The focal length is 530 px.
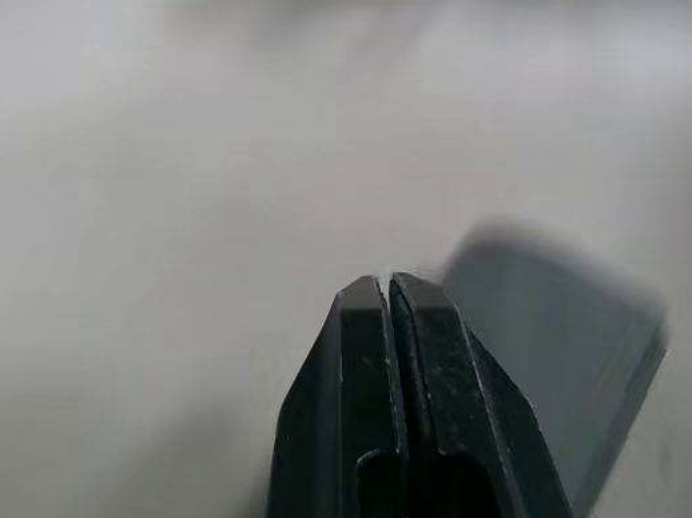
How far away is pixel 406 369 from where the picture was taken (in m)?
0.069

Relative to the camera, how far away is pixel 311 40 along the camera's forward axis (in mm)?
245

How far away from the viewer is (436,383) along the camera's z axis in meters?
0.065

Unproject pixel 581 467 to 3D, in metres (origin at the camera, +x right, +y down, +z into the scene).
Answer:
(0.060, 0.053, 0.136)

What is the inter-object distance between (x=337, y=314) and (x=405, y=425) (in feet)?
0.067

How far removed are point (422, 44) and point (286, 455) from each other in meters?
0.224

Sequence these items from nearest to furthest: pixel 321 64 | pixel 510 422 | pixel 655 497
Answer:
pixel 510 422
pixel 655 497
pixel 321 64

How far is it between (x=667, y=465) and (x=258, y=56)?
8.43 inches

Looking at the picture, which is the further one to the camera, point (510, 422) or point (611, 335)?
point (611, 335)

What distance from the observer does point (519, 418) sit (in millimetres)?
63

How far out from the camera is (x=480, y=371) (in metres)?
0.068

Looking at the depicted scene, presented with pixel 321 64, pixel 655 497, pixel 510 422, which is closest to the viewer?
pixel 510 422

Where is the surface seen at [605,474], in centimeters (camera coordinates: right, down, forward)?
(6.5, 5.4, 13.5)

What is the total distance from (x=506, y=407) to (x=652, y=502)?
0.097m

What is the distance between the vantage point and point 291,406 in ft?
0.222

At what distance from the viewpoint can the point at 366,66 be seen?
0.234 meters

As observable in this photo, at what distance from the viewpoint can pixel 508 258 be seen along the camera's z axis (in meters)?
0.171

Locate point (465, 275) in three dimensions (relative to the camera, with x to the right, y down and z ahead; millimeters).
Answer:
(38, 5, 168)

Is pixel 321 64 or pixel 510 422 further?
pixel 321 64

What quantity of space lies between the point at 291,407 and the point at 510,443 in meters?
0.026

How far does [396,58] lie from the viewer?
23.8cm
